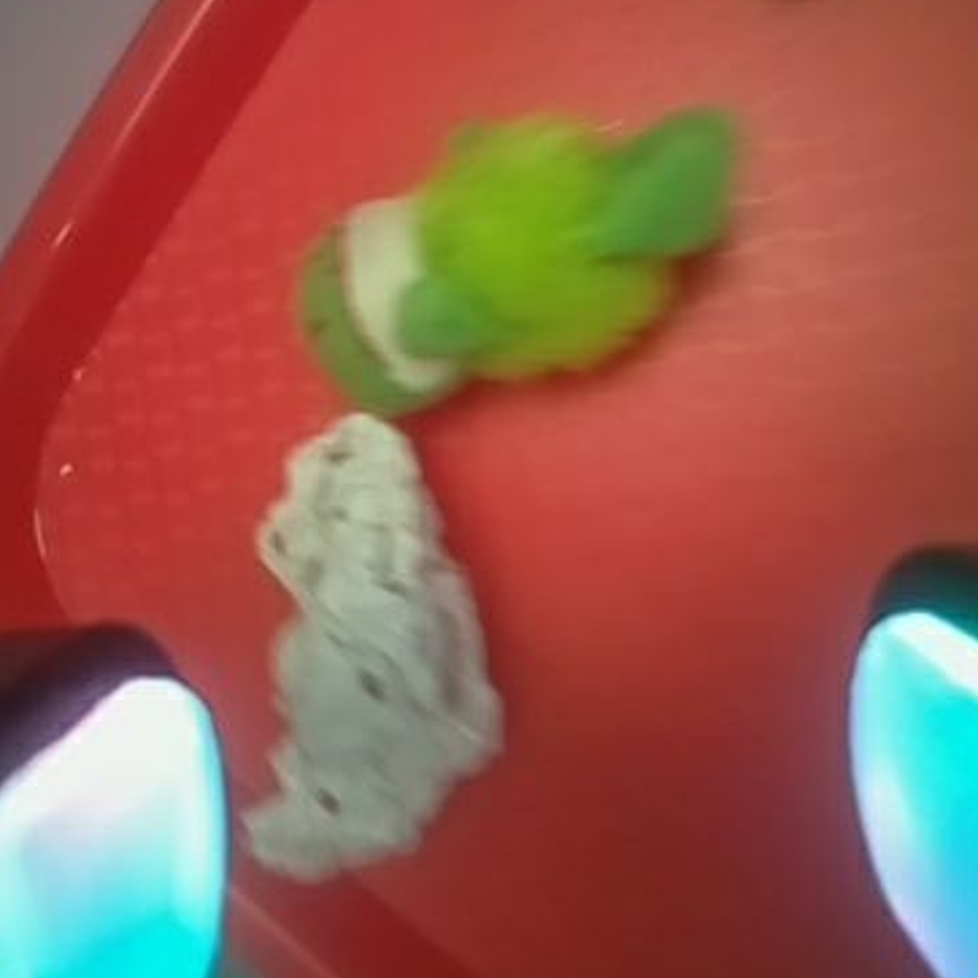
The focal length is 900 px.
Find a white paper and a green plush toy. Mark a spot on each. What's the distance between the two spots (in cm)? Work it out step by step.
White paper: at (390, 703), depth ≈ 12.4 cm
Green plush toy: at (520, 266), depth ≈ 12.6 cm
Gap in the image plane ≈ 6.4 cm
Depth gap = 12.6 - 12.4 = 0.2 cm
Distance = sqrt(gap in the image plane^2 + depth gap^2) = sqrt(6.4^2 + 0.2^2) = 6.4 cm
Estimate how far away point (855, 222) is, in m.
0.15
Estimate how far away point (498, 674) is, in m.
0.16
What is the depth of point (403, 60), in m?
0.17
